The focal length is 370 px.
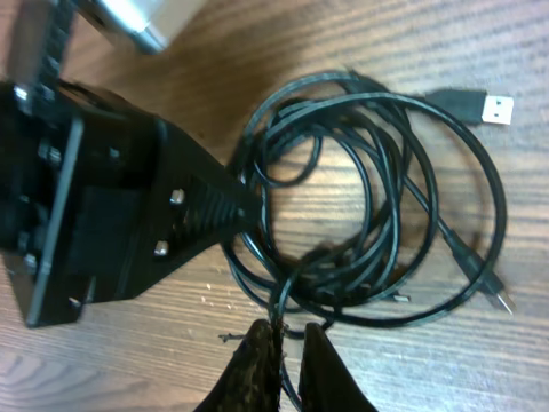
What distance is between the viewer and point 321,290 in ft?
0.70

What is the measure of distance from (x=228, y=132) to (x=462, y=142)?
13.7cm

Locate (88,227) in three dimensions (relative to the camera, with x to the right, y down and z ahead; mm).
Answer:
(-55, 6, 114)

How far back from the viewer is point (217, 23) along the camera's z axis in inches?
9.11

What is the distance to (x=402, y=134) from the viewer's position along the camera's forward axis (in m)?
0.19

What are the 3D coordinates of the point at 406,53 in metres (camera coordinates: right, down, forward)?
(0.070, -0.081, 0.191)

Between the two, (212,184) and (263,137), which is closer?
(212,184)

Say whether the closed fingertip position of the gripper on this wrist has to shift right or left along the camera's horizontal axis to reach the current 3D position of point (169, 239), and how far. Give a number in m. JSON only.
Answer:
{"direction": "left", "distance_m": 0.045}

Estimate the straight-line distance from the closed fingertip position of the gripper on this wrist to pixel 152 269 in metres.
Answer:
0.07

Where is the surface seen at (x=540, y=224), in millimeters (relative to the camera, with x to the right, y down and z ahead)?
(132, 9, 176)

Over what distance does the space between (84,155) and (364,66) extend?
15.4cm

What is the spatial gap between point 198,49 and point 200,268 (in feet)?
0.47

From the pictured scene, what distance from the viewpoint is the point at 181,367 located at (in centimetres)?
27.3

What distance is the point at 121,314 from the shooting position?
0.29 m

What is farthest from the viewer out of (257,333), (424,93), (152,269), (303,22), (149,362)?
(149,362)

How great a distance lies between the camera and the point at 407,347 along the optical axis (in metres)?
0.21

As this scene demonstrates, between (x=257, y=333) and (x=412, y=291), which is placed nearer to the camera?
(x=257, y=333)

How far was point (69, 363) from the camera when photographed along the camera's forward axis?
1.047ft

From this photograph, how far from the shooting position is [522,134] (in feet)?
0.57

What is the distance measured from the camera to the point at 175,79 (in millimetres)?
248

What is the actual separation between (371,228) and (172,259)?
0.360 feet

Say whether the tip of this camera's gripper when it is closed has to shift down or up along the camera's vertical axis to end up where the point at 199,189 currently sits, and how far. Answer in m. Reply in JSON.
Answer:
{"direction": "up", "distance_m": 0.041}

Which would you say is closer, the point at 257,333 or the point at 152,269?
the point at 257,333

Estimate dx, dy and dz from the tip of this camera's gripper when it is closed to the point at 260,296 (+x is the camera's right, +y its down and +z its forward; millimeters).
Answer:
(-14, 24, 146)

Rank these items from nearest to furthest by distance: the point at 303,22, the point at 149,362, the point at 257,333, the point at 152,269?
the point at 257,333
the point at 152,269
the point at 303,22
the point at 149,362

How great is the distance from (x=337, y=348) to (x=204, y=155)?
14.8 cm

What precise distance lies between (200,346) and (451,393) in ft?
0.54
